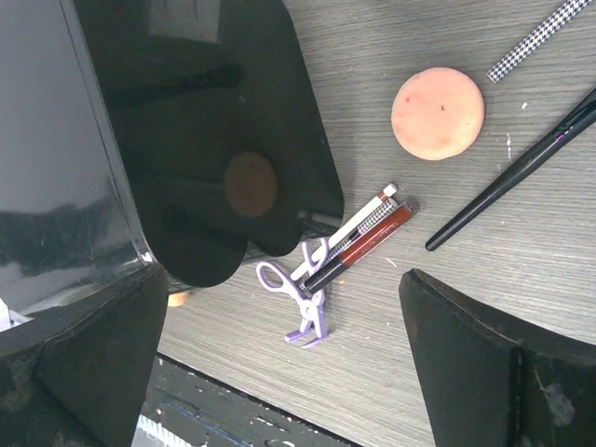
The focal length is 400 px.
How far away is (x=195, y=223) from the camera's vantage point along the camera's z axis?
19.0 cm

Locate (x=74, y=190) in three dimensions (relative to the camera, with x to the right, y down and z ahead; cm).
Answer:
(-10.9, -1.6, 19.2)

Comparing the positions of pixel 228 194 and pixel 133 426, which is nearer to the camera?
pixel 133 426

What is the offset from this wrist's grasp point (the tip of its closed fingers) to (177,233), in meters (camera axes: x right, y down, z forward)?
(-0.049, -0.015, 0.033)

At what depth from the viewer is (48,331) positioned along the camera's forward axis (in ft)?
0.277

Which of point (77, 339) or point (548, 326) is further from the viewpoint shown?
point (548, 326)

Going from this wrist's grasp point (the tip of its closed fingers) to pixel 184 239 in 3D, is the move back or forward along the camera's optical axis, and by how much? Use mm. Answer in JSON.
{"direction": "forward", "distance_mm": 36}

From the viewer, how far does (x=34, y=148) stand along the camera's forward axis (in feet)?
0.675

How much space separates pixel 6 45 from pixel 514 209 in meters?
0.306

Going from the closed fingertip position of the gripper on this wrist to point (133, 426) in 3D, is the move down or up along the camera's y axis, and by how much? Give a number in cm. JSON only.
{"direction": "down", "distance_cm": 4.1}

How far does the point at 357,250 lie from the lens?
0.995ft

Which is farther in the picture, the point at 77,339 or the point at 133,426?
the point at 133,426

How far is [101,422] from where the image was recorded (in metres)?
0.096

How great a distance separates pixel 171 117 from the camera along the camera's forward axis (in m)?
0.193

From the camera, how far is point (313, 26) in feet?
1.017

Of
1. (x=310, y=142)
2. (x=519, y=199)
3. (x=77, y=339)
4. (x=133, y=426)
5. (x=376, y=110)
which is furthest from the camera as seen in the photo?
(x=310, y=142)

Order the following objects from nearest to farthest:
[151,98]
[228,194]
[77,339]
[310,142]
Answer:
[77,339] < [151,98] < [228,194] < [310,142]

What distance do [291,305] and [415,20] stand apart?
0.249 meters

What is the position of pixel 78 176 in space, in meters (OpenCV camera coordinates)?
(-0.104, -0.022, 0.187)

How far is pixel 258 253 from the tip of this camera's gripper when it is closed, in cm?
8.2

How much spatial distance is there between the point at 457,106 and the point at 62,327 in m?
0.246

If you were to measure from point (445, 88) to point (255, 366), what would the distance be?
312mm

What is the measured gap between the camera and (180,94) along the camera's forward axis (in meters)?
0.203

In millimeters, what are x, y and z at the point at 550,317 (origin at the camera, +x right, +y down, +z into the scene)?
(162, 60, 258)

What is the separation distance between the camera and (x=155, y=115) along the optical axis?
186mm

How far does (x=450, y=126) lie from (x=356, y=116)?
73mm

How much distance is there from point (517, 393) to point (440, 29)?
0.823ft
